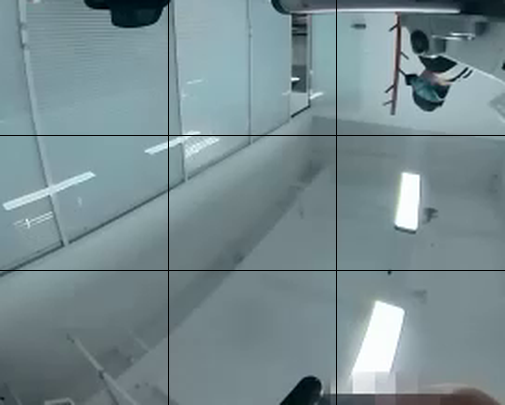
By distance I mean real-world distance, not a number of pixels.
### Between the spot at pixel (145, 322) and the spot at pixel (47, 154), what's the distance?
Estimated: 1.65 meters.

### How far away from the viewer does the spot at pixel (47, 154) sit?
1.19 meters.

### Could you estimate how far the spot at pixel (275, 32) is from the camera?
Somewhere near 2.83 meters.

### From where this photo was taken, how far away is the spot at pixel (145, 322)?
About 2.29 meters.

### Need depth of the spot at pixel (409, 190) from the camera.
Somewhere near 2.90 meters.

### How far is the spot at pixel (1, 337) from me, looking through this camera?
It's about 1.24 meters away.

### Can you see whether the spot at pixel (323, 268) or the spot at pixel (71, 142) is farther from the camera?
The spot at pixel (323, 268) is deeper.

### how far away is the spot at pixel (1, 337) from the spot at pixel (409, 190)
Approximately 3.50 meters.

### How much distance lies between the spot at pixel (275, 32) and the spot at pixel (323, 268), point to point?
It's about 2.55 meters.

